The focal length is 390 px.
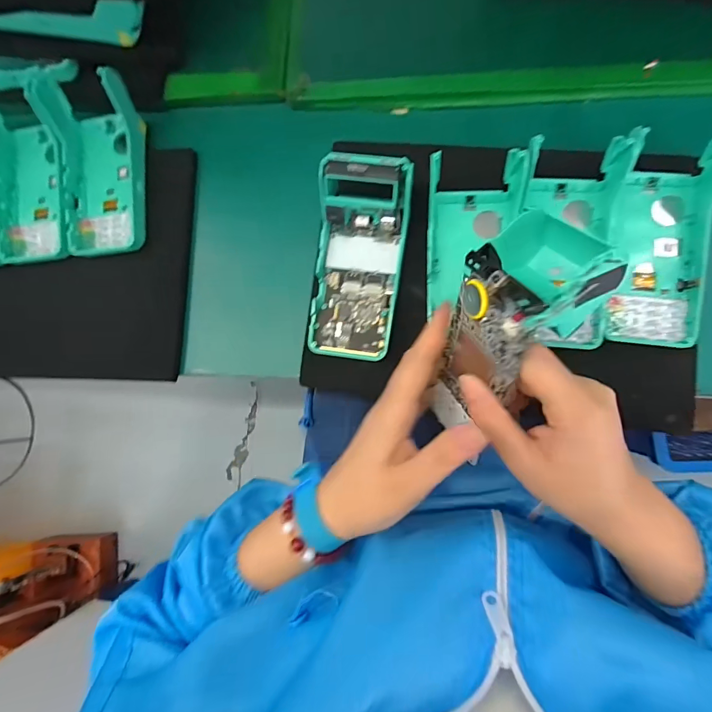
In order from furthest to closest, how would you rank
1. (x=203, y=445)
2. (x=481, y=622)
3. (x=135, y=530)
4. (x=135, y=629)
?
(x=203, y=445), (x=135, y=530), (x=135, y=629), (x=481, y=622)

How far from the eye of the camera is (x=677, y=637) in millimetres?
224

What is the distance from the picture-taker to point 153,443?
5.091 ft

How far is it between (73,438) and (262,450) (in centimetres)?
73.5

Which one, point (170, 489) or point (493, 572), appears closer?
point (493, 572)

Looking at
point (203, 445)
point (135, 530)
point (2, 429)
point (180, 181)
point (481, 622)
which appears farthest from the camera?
point (203, 445)

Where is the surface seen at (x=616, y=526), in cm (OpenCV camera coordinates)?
(16.1, 10.5, 23.9)

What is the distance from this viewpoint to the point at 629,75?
0.345 metres

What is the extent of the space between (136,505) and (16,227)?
4.365ft

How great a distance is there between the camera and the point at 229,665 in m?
0.219

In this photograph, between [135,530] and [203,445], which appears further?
[203,445]

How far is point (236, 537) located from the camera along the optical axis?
0.322 meters

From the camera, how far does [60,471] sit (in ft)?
4.417

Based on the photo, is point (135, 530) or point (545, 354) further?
point (135, 530)

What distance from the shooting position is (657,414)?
0.338 m

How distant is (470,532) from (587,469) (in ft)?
0.278

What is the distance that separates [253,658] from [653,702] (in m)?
0.208

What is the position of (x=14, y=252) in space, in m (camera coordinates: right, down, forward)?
(-0.365, -0.112, 0.435)

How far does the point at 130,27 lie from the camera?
0.386 metres

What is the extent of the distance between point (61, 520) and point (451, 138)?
159.9 cm

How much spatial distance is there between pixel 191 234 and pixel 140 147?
0.338ft

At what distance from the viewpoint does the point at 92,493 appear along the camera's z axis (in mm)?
1411

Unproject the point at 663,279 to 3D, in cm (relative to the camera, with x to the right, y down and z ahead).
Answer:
(27.3, -6.7, 33.8)
